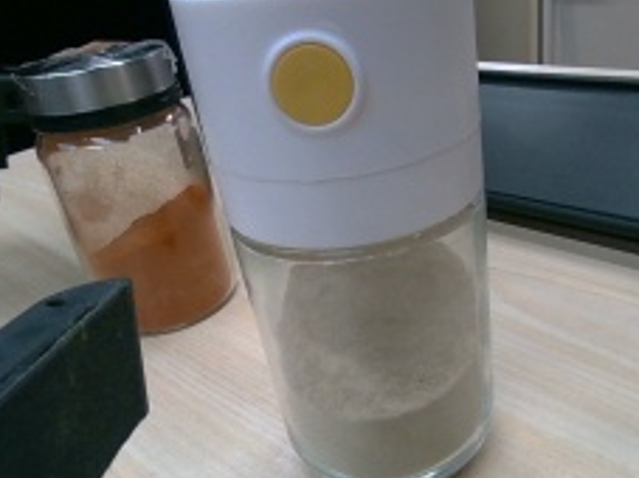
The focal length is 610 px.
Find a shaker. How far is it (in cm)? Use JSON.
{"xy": [361, 229], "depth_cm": 12.8}
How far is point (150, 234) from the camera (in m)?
0.247
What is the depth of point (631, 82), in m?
0.475
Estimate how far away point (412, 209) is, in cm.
12.8
